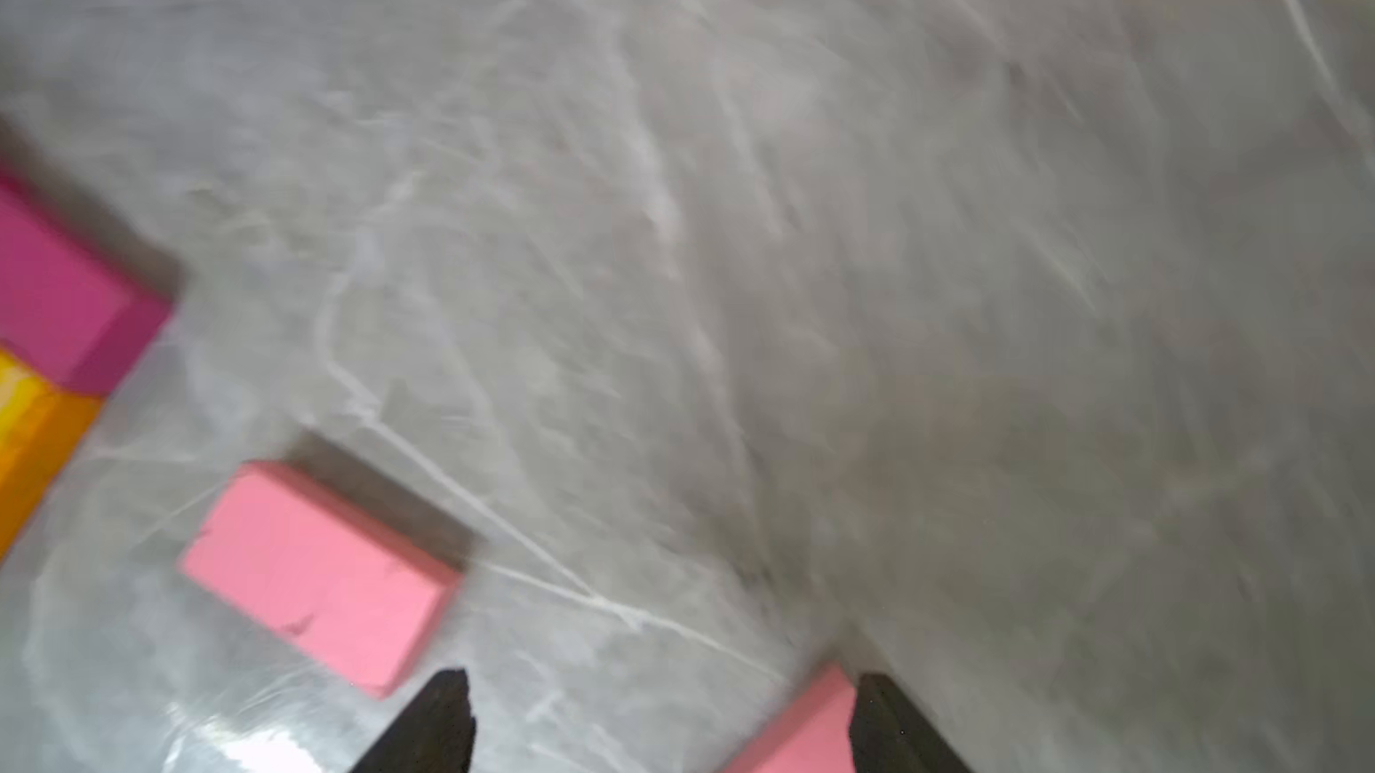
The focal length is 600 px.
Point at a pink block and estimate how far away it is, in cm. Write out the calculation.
Location: (291, 554)
Opposite edges: (215, 506), (426, 641)
Apparent span = √((426 - 215)² + (641 - 506)²) = 250 px
Actual span ≈ 6.2 cm
Distance = focal length · actual span / apparent span = 600 · 6.2 / 250 = 14.9 cm
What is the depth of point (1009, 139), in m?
0.177
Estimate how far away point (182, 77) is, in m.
0.185
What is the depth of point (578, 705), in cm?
15.4
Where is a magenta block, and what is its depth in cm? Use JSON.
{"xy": [60, 306], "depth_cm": 15.7}
